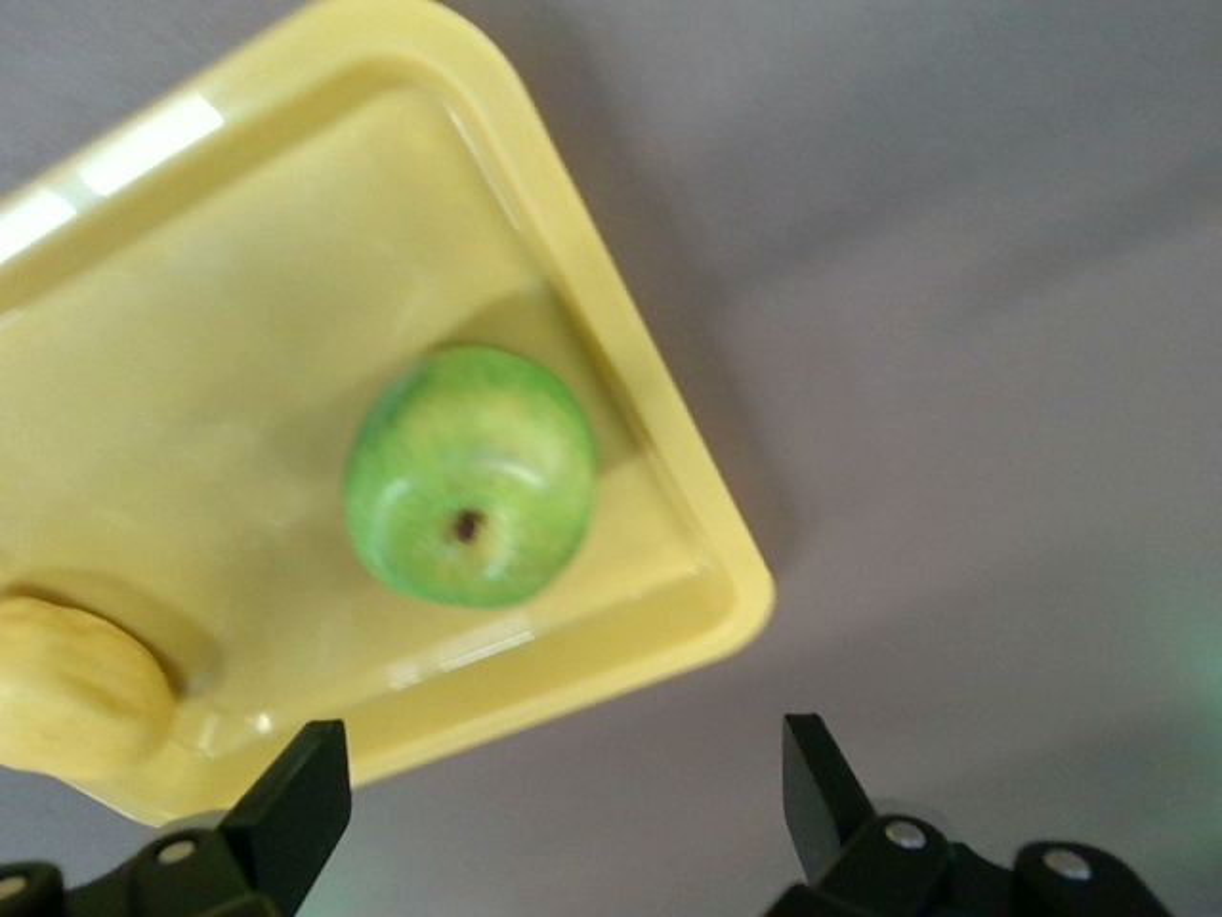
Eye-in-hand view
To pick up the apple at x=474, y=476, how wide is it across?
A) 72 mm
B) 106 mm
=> A)
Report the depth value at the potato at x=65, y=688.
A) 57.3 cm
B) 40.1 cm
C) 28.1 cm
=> C)
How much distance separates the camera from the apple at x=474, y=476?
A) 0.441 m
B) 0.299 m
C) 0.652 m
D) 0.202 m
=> D)
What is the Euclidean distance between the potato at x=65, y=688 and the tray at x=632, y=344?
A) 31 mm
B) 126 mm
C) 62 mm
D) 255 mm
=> D)
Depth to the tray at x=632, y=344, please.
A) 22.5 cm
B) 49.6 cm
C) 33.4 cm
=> A)
